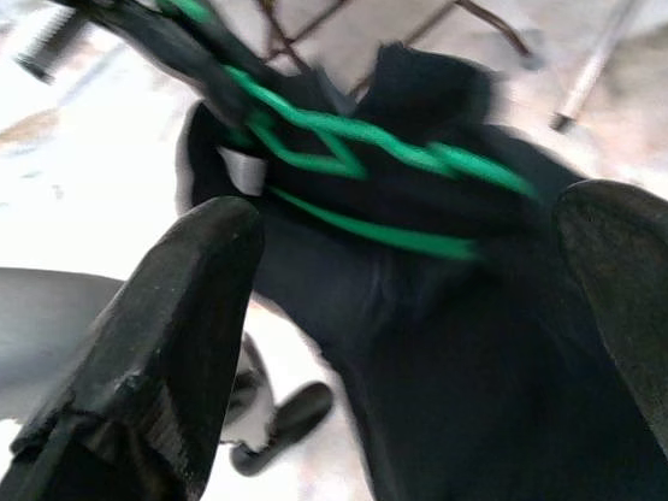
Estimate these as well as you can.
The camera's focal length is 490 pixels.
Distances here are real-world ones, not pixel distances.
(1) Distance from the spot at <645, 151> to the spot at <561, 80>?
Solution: Best guess: 229 millimetres.
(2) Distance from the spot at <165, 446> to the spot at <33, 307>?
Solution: Best guess: 239 millimetres.
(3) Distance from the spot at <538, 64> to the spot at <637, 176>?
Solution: Best guess: 335 millimetres.
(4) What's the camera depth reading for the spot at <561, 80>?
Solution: The camera is 969 millimetres from the spot at <561, 80>.
